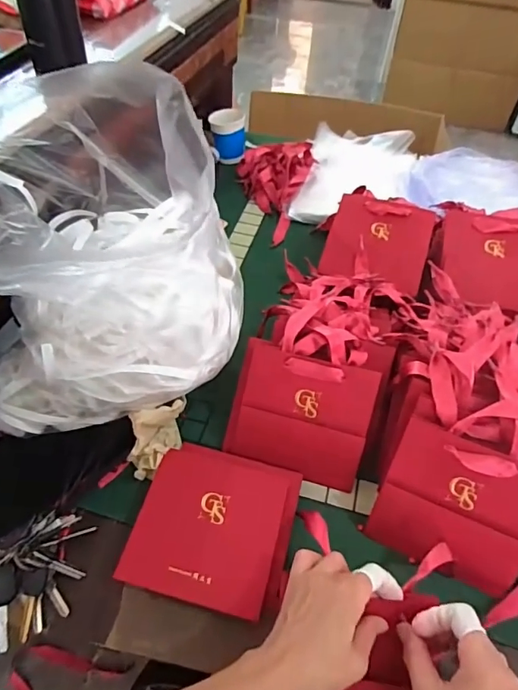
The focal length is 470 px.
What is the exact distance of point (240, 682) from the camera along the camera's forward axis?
13.14 inches

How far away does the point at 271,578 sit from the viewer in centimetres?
44.1

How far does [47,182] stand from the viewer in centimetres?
49.8

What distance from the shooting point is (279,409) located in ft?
1.72

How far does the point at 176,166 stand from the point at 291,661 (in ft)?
1.38

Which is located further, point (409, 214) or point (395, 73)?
point (395, 73)

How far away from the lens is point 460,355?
1.581 ft

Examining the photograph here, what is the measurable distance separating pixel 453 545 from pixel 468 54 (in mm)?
2207

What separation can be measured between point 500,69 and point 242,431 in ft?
7.17

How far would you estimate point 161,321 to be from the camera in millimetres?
451

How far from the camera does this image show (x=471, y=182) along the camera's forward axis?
0.85m

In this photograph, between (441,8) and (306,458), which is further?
(441,8)

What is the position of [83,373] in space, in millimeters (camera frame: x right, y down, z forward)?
(-173, 28, 455)

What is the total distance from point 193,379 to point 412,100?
2.19 metres

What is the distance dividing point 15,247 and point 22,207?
0.148 feet

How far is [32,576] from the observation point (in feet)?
1.45

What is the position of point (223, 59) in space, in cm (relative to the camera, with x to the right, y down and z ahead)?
(-6.7, -52.7, 87.5)

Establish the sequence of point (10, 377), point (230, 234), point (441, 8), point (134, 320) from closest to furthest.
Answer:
1. point (134, 320)
2. point (10, 377)
3. point (230, 234)
4. point (441, 8)

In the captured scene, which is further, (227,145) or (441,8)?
(441,8)

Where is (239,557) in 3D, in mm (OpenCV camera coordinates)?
(-20, 205, 447)

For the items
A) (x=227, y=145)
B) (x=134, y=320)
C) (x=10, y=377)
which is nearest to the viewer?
(x=134, y=320)

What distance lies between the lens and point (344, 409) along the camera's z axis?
1.658 feet

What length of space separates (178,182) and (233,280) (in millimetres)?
125
